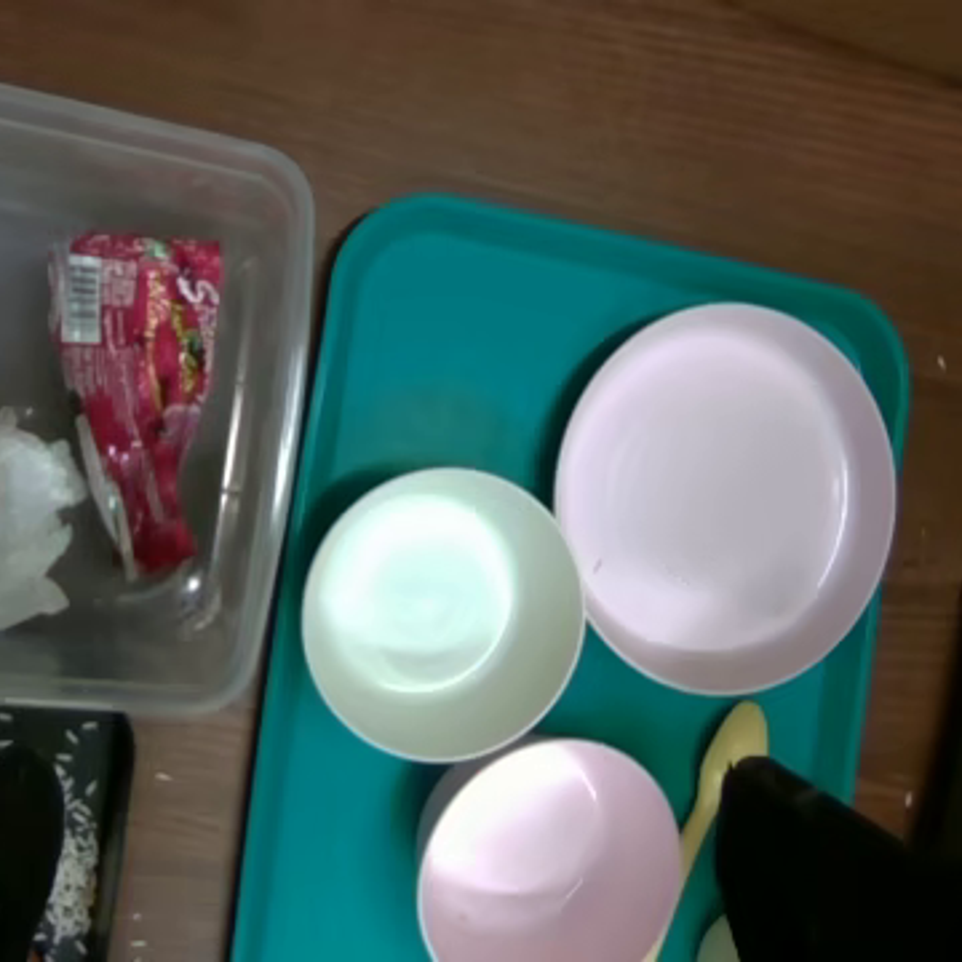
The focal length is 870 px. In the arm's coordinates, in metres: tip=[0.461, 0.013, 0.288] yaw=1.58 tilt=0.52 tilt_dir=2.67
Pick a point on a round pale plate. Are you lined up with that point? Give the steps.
Round pale plate: at (725, 466)
Going straight down, the gripper lands at: (216, 558)
Offset right in the picture: about 0.247 m
Offset up in the picture: about 0.044 m
Picture right, in the arm's axes = (cos(yaw), sin(yaw)) = (cos(1.58), sin(1.58)) = (-0.009, 1.000)
Picture up, in the arm's axes = (-sin(yaw), cos(yaw)) = (-1.000, -0.009)
Move = offset right * picture right + offset up * picture up = 0.247 * (-0.009, 1.000) + 0.044 * (-1.000, -0.009) = (-0.046, 0.247) m
Goal = tip + move = (0.461, 0.013) + (-0.046, 0.247) = (0.415, 0.260) m
Distance to move = sqrt((-0.046)^2 + 0.247^2) = 0.251 m
Lined up (within 0.02 m)? 0.251 >= 0.02, so no
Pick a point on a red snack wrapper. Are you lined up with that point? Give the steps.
Red snack wrapper: at (137, 284)
Going straight down, the gripper lands at: (216, 558)
Offset right in the picture: about -0.034 m
Offset up in the picture: about 0.112 m
Picture right, in the arm's axes = (cos(yaw), sin(yaw)) = (cos(1.58), sin(1.58)) = (-0.009, 1.000)
Picture up, in the arm's axes = (-sin(yaw), cos(yaw)) = (-1.000, -0.009)
Move = offset right * picture right + offset up * picture up = -0.034 * (-0.009, 1.000) + 0.112 * (-1.000, -0.009) = (-0.112, -0.035) m
Goal = tip + move = (0.461, 0.013) + (-0.112, -0.035) = (0.349, -0.022) m
Distance to move = sqrt((-0.112)^2 + (-0.035)^2) = 0.117 m
Lined up (within 0.02 m)? 0.117 >= 0.02, so no
